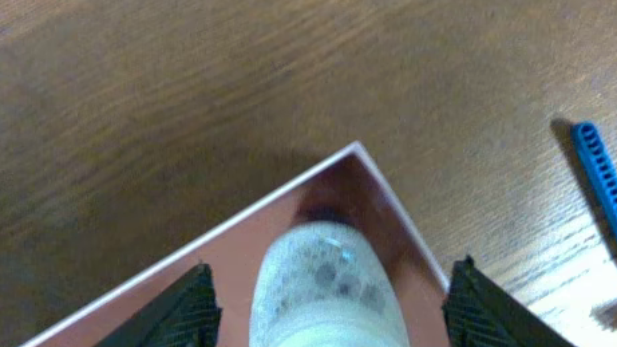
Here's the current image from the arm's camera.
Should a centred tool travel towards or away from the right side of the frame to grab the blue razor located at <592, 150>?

Towards

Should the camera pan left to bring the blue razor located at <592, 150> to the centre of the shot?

No

